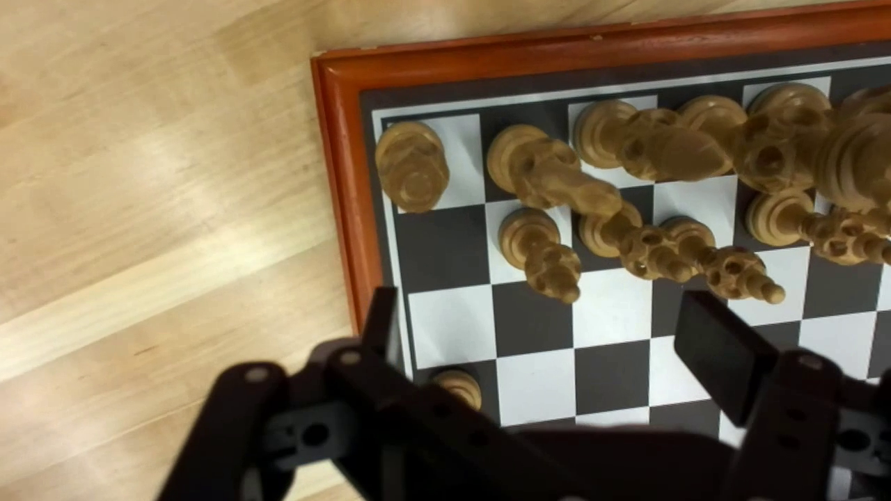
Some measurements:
(1) Which direction, right or left, would a camera pan that heads toward the dark square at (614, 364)?
Solution: right
(2) If the camera turned toward the dark square and badly overshot, from which edge of the view would the dark square leave, left or right?
Solution: left
